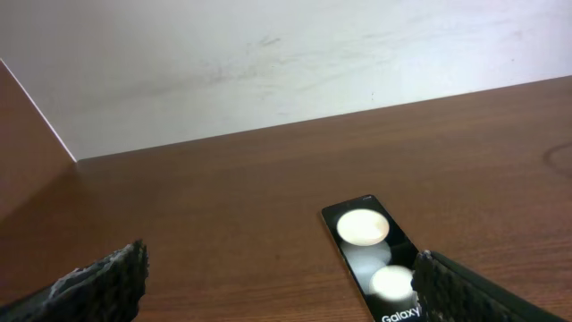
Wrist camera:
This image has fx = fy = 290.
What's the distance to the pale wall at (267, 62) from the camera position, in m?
0.560
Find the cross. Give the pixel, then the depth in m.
cross not found
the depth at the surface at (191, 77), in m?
0.577
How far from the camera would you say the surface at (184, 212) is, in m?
0.423
